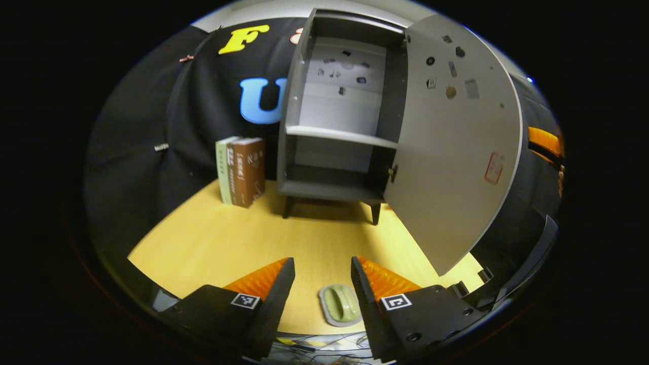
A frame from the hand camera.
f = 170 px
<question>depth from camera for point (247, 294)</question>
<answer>7.5 cm or so.</answer>
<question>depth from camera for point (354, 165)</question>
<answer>70.9 cm or so.</answer>
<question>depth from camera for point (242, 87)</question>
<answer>64.7 cm or so.</answer>
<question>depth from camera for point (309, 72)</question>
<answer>57.1 cm or so.</answer>
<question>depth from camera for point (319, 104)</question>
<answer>63.8 cm or so.</answer>
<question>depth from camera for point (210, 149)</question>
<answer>74.8 cm or so.</answer>
